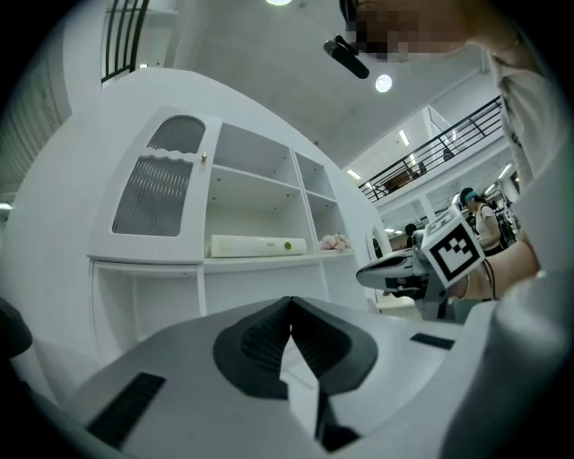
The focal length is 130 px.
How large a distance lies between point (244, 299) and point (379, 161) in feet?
22.574

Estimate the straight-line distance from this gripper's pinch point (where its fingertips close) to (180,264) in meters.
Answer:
0.297

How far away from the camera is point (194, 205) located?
312 mm

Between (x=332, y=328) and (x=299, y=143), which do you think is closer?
(x=332, y=328)

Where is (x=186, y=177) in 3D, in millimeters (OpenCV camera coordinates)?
(-291, -152, 324)

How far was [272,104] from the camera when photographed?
3.163m

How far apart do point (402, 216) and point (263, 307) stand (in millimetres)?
5671

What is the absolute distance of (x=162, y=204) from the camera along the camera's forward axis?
26.8 centimetres

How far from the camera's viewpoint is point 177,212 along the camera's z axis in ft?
0.930

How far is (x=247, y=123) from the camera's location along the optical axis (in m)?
1.008

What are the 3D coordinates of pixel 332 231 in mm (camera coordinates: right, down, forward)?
(266, 14, 769)

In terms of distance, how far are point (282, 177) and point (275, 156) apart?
0.144m

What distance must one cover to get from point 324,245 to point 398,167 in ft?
17.189

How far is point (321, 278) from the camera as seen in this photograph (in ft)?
2.634

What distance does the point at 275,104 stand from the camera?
3.171 meters

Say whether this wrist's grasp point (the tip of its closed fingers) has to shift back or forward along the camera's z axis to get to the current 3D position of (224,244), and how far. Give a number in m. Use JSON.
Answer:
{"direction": "forward", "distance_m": 0.220}

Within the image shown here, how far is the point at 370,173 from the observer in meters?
5.235

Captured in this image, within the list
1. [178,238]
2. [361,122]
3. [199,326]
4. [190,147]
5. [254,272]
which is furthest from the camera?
[361,122]

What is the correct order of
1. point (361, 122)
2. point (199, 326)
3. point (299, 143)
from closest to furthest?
point (199, 326) → point (299, 143) → point (361, 122)

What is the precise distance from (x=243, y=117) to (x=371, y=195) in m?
4.676

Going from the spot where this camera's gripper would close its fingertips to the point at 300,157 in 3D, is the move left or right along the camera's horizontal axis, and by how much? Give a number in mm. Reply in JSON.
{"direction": "right", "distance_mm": 77}

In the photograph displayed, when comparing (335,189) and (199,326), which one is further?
(335,189)

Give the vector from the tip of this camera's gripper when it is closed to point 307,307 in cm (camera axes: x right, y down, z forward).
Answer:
(0.6, 0.3, -2.2)

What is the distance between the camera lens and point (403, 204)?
3.293m

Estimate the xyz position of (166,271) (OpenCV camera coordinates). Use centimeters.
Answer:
(-27.3, 9.5, 23.9)

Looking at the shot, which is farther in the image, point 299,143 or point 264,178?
point 299,143

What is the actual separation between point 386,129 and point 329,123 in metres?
2.297
